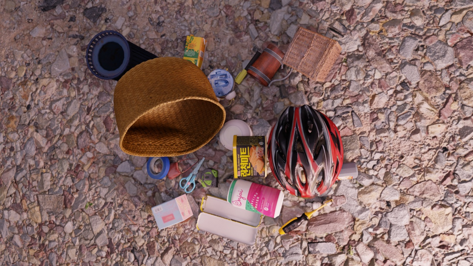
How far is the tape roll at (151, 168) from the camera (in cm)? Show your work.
Opposite edges: (146, 167), (169, 167)
Physical size ≈ 7.9 cm
Size in pixels = 169 - 146 = 23 px
Focal length ≈ 340 px
Depth = focal length · physical size / size in pixels = 340 · 7.9 / 23 = 116.8 cm
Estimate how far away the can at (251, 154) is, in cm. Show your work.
Opposite edges: (249, 136), (249, 177)
Physical size ≈ 12.7 cm
Size in pixels = 177 - 136 = 41 px
Depth = focal length · physical size / size in pixels = 340 · 12.7 / 41 = 105.3 cm
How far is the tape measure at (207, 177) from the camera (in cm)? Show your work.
Opposite edges: (209, 168), (209, 187)
Physical size ≈ 6.3 cm
Size in pixels = 187 - 168 = 19 px
Depth = focal length · physical size / size in pixels = 340 · 6.3 / 19 = 112.7 cm
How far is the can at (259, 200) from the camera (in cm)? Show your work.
Opposite edges: (228, 190), (281, 206)
Physical size ≈ 17.5 cm
Size in pixels = √((281 - 228)² + (206 - 190)²) = 55 px
Depth = focal length · physical size / size in pixels = 340 · 17.5 / 55 = 108.2 cm
